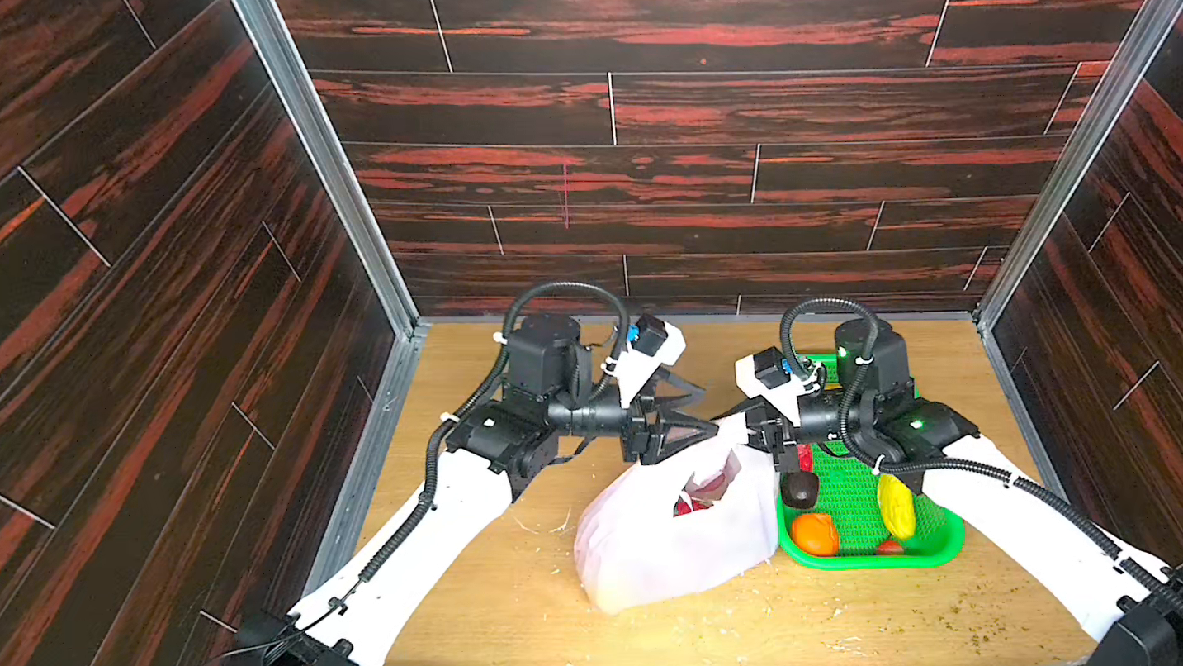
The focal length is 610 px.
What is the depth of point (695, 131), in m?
0.924
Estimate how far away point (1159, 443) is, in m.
0.815
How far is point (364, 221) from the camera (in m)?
1.047
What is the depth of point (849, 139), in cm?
94.4
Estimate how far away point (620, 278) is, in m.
1.167
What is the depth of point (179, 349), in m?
0.689
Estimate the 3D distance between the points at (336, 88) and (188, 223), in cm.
31.4
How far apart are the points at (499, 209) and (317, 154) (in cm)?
28.0
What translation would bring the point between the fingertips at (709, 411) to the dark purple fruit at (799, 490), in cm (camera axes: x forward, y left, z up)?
25.3, -15.5, -13.4
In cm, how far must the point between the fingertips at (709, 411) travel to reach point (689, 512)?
11.7
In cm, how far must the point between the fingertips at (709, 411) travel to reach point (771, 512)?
17.1
